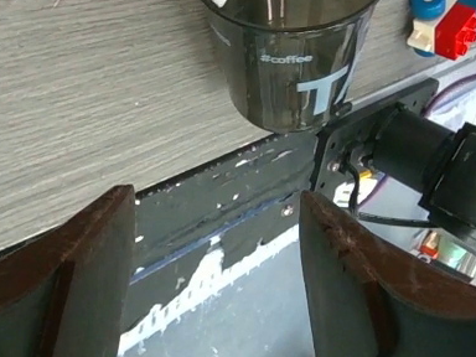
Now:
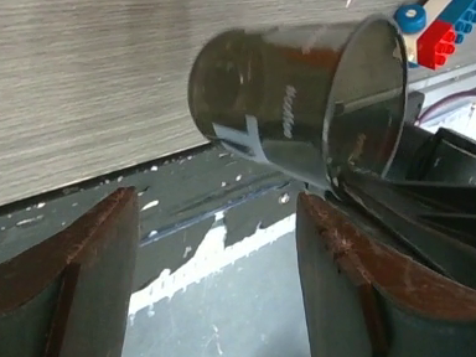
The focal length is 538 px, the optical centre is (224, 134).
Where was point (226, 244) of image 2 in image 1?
[223, 267]
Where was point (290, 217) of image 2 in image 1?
[293, 228]
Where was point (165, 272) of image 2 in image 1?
[156, 307]
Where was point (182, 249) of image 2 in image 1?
[174, 281]
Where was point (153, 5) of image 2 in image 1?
[123, 18]
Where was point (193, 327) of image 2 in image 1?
[191, 354]
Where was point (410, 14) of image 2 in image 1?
out of view
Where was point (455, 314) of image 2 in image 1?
on the gripper
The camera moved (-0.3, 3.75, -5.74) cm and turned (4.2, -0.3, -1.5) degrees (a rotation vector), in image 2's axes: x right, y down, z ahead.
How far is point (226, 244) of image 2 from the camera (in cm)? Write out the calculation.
Match in image 1: (223, 267)
Lens distortion: small
Corrected for the turn = (223, 267) rotated by (-4.2, 0.3, 1.5) degrees = (222, 310)
Shift in y = 310 − 244 = 66 px
Pixels from centre = 310 − 134 = 176 px
Depth = (focal length × move down − pixels from centre × move ahead) / shift = (538 × 3.75 − 176 × (-5.74)) / 66 = (2017.5 − (-1010.24)) / 66 = 3027.74 / 66 = 45.9 cm
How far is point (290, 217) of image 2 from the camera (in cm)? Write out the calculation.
Match in image 1: (293, 228)
Lens distortion: small
Corrected for the turn = (293, 228) rotated by (-4.2, 0.3, 1.5) degrees = (294, 271)
Shift in y = 271 − 217 = 54 px
Pixels from centre = 271 − 134 = 137 px
Depth = (focal length × move down − pixels from centre × move ahead) / shift = (538 × 3.75 − 137 × (-5.74)) / 54 = (2017.5 − (-786.38)) / 54 = 2803.88 / 54 = 51.9 cm
